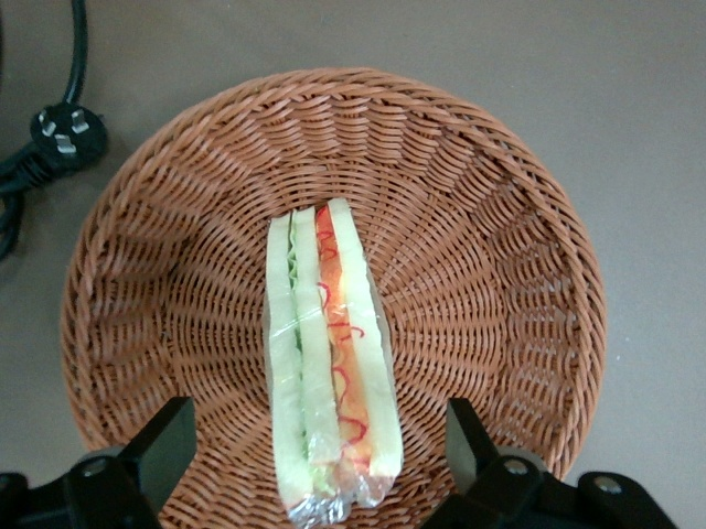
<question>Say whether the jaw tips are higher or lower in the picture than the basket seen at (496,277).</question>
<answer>lower</answer>
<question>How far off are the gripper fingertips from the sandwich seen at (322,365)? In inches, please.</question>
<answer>0.9 in</answer>
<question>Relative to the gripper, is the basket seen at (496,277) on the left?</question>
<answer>no</answer>
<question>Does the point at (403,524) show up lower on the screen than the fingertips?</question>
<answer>yes</answer>
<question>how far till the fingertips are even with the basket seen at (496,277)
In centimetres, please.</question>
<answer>11.0 cm</answer>
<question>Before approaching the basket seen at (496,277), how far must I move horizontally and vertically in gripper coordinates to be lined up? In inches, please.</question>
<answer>4.0 in right and 1.2 in up</answer>
